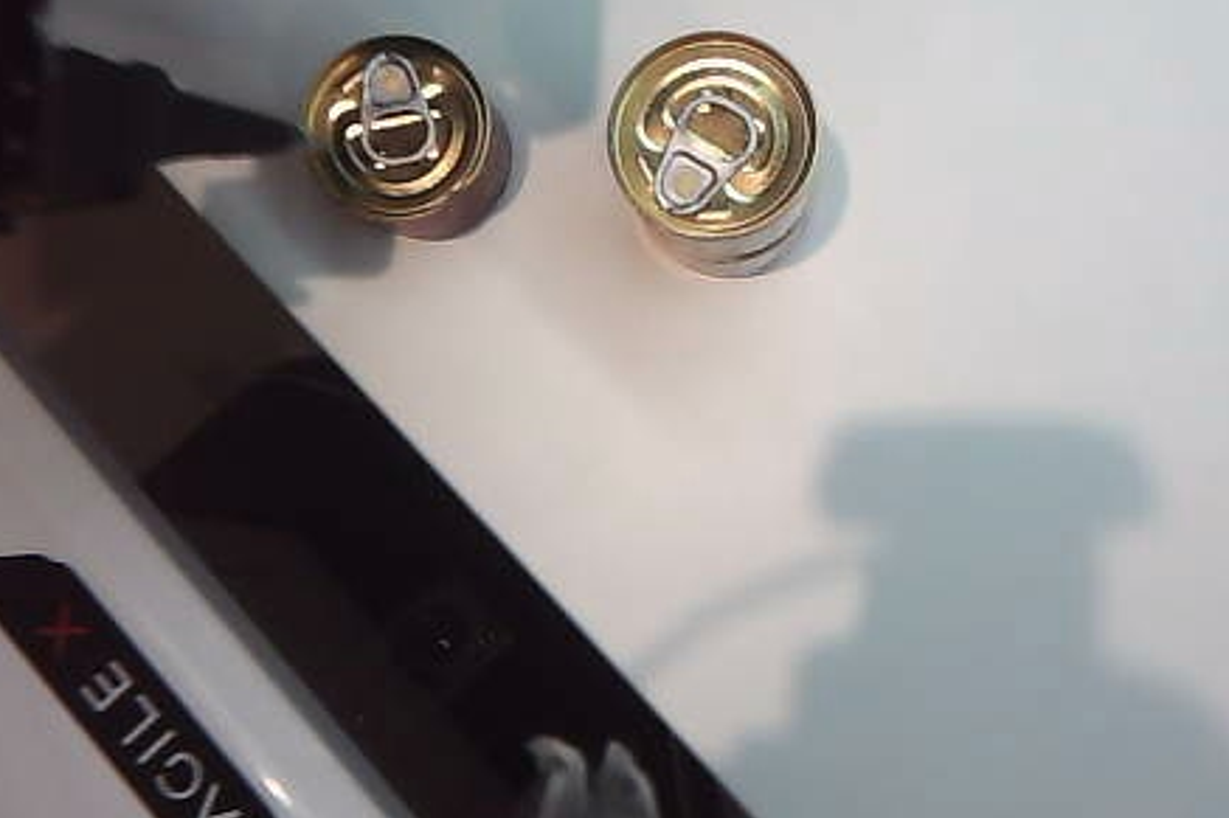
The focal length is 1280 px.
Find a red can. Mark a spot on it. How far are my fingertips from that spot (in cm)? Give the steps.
Where the fingertips would meet: pixel (596, 777), depth ≈ 9.6 cm
Red can: pixel (403, 130), depth ≈ 36.5 cm
Ahead = object depth - fingertip depth = 36.5 - 9.6 = 26.9 cm
Right of the fingertips ≈ -8.0 cm
Down from the fingertips ≈ -8.0 cm
Distance = √(ahead² + right² + down²) = √(26.9² + (-8.0)² + (-8.0)²) = 29.2 cm
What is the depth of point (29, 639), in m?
0.38
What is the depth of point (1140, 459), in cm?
38.1
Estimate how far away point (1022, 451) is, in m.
0.38
